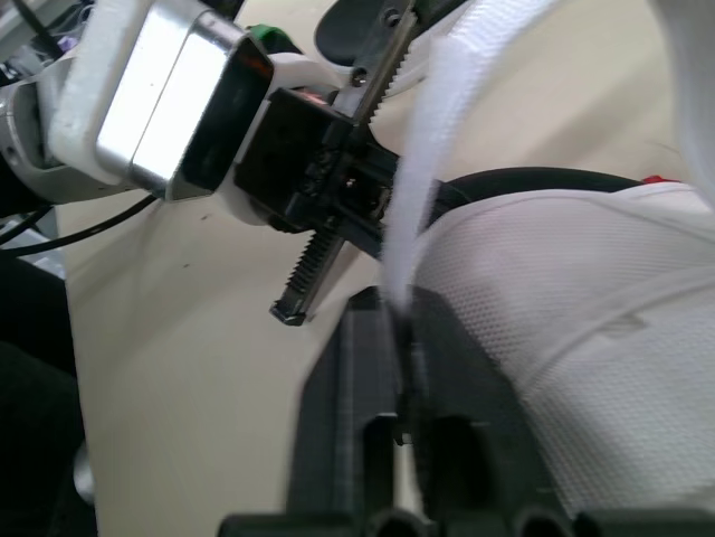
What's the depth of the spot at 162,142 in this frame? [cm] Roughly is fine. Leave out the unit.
9

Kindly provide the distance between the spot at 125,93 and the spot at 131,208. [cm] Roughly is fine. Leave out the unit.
22

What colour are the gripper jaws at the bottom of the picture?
The gripper jaws are black.

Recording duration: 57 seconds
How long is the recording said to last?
The recording lasts 57 seconds.

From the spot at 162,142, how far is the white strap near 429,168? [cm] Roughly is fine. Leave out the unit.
6

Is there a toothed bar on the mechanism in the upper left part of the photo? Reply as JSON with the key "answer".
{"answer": "yes"}

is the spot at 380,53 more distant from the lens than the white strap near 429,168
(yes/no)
Yes.

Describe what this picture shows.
A robot gripper holds a strap beside a white mesh-textured fabric item on a pale tabletop, with another robotic mechanism nearby.

